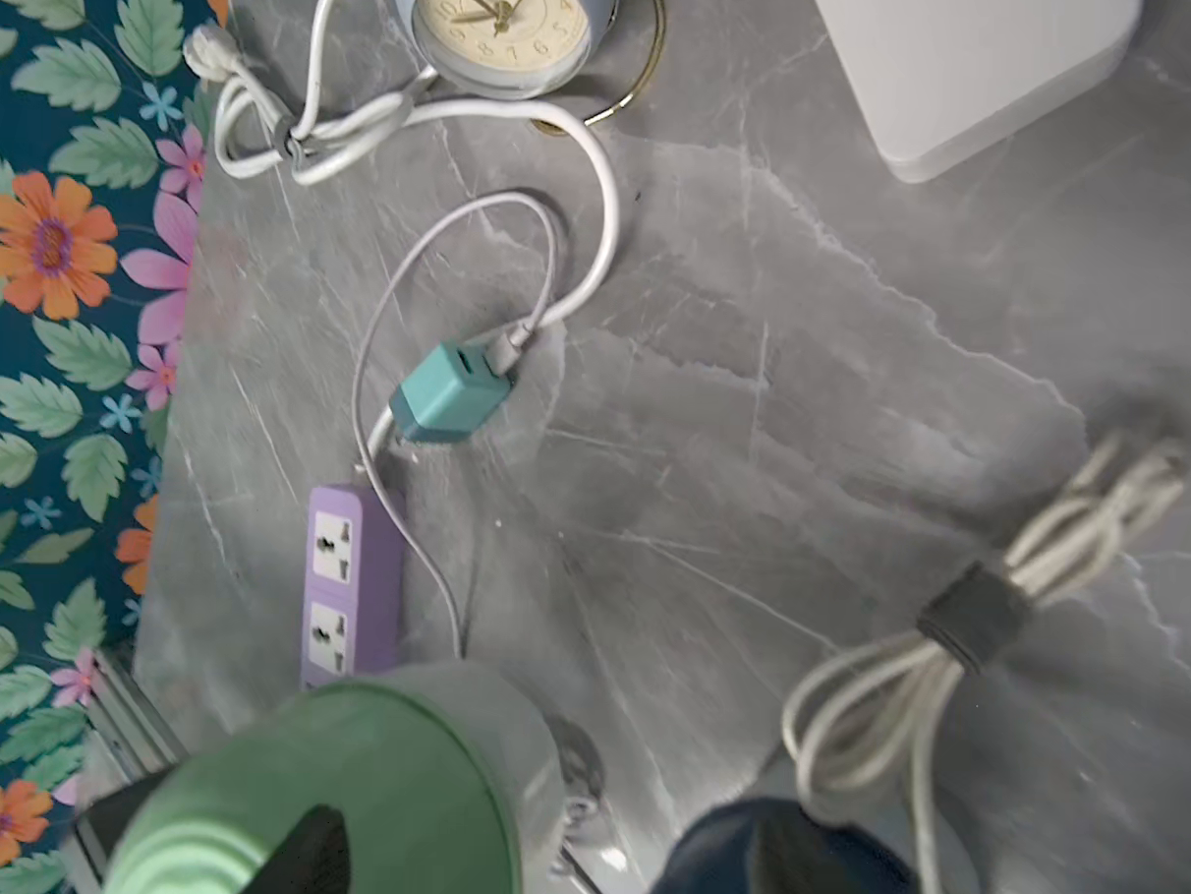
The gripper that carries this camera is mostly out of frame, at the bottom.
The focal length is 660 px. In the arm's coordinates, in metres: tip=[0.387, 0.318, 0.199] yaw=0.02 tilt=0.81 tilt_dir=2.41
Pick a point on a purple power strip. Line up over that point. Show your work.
Purple power strip: pixel (352, 584)
Where the gripper would land: (842, 639)
Gap right in the picture ≈ -0.242 m
Gap up in the picture ≈ 0.003 m
Picture right, in the arm's axes = (cos(yaw), sin(yaw)) = (cos(0.02), sin(0.02)) = (1.000, 0.020)
Picture up, in the arm's axes = (-sin(yaw), cos(yaw)) = (-0.020, 1.000)
Move = gap right × picture right + gap up × picture up = -0.242 × (1.000, 0.020) + 0.003 × (-0.020, 1.000) = (-0.242, -0.002) m
Goal = tip + move = (0.387, 0.318) + (-0.242, -0.002) = (0.145, 0.316) m
Distance to move = √((-0.242)² + (-0.002)²) = 0.242 m
Lined up before moving (within 0.02 m)? 0.242 ≥ 0.02, so no
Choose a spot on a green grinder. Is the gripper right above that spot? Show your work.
Green grinder: pixel (405, 809)
Where the gripper would land: (842, 639)
Gap right in the picture ≈ -0.061 m
Gap up in the picture ≈ -0.022 m
Picture right, in the arm's axes = (cos(yaw), sin(yaw)) = (cos(0.02), sin(0.02)) = (1.000, 0.020)
Picture up, in the arm's axes = (-sin(yaw), cos(yaw)) = (-0.020, 1.000)
Move = gap right × picture right + gap up × picture up = -0.061 × (1.000, 0.020) + (-0.022) × (-0.020, 1.000) = (-0.061, -0.023) m
Goal = tip + move = (0.387, 0.318) + (-0.061, -0.023) = (0.326, 0.295) m
Distance to move = √((-0.061)² + (-0.023)²) = 0.065 m
Lined up (within 0.02 m)? 0.065 ≥ 0.02, so no
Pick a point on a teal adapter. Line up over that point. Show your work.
Teal adapter: pixel (450, 395)
Where the gripper would land: (842, 639)
Gap right in the picture ≈ -0.157 m
Gap up in the picture ≈ 0.091 m
Picture right, in the arm's axes = (cos(yaw), sin(yaw)) = (cos(0.02), sin(0.02)) = (1.000, 0.020)
Picture up, in the arm's axes = (-sin(yaw), cos(yaw)) = (-0.020, 1.000)
Move = gap right × picture right + gap up × picture up = -0.157 × (1.000, 0.020) + 0.091 × (-0.020, 1.000) = (-0.159, 0.088) m
Goal = tip + move = (0.387, 0.318) + (-0.159, 0.088) = (0.228, 0.406) m
Distance to move = √((-0.159)² + 0.088²) = 0.182 m
Lined up before moving (within 0.02 m)? 0.182 ≥ 0.02, so no
